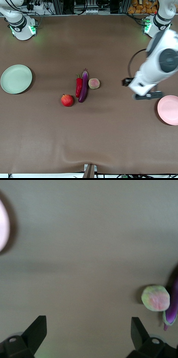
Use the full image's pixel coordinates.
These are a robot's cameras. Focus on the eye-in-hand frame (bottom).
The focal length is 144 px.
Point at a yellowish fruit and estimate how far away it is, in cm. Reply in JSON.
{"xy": [155, 298], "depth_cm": 40.1}
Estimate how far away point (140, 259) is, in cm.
41.4
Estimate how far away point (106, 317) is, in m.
0.478
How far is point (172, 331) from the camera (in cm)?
49.8
